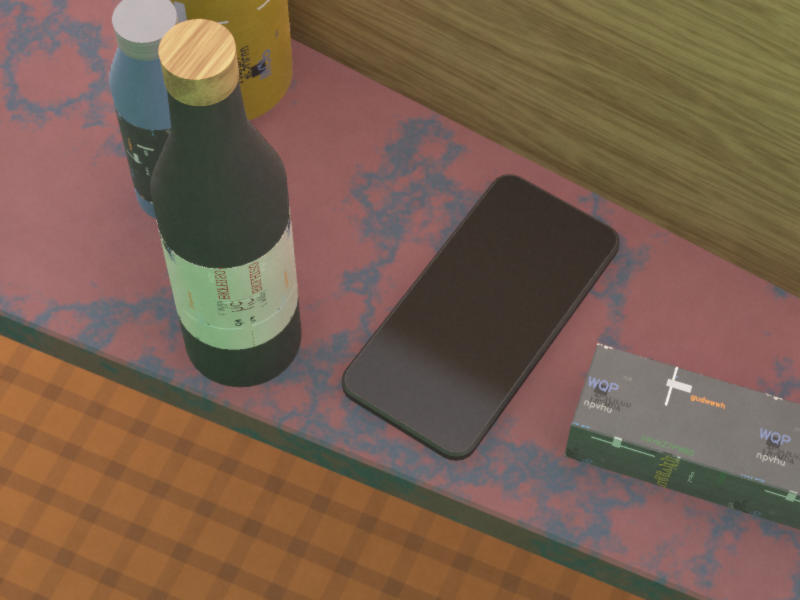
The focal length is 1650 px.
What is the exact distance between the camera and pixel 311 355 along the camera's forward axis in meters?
0.837

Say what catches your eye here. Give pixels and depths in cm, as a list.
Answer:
- bottle (223, 216): 70.0 cm

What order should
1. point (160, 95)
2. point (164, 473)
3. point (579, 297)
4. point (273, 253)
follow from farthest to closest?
point (164, 473) → point (579, 297) → point (160, 95) → point (273, 253)

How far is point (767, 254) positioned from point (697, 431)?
11.8 centimetres

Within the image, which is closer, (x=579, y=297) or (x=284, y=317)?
(x=284, y=317)

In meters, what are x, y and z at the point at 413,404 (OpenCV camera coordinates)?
(0.007, 0.052, 0.814)

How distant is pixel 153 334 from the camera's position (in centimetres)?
84.2

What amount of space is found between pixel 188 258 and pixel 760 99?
0.886ft

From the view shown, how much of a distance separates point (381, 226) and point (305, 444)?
0.425 feet

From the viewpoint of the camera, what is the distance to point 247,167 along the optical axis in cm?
69.2

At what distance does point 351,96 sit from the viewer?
919 mm

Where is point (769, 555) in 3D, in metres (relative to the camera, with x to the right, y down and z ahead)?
(0.176, 0.122, 0.784)

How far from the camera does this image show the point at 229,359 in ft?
2.631

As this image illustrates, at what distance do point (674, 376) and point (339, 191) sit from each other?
0.699ft

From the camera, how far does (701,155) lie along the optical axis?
2.656ft

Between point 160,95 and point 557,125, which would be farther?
point 557,125

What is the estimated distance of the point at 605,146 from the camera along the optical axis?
849mm

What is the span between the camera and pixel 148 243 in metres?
0.870
